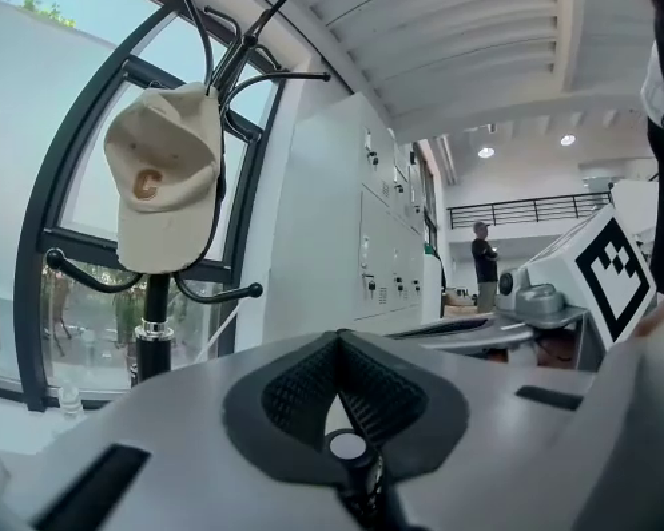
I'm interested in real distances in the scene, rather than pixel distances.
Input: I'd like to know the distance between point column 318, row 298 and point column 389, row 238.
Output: 0.387 m
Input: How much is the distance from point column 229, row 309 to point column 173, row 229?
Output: 0.890 m
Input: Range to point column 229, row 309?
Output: 0.983 m
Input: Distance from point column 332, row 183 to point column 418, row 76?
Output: 1.728 m
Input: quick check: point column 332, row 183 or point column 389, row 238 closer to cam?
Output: point column 332, row 183
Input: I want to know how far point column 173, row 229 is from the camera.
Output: 0.206 m
